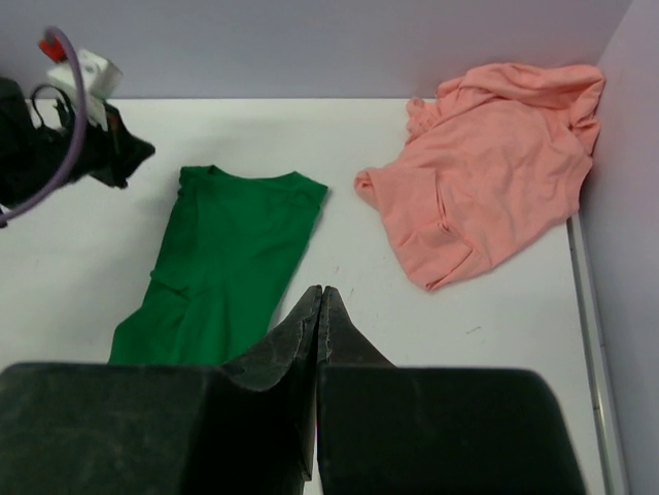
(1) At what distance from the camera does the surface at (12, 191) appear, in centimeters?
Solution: roughly 39.0 cm
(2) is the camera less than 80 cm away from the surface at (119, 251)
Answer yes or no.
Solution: yes
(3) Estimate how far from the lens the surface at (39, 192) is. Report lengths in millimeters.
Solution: roughly 403 mm
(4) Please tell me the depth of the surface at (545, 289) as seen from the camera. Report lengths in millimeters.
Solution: roughly 484 mm
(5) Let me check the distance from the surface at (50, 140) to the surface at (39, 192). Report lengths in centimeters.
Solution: roughly 5.5 cm
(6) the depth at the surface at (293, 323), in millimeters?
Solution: roughly 105 mm
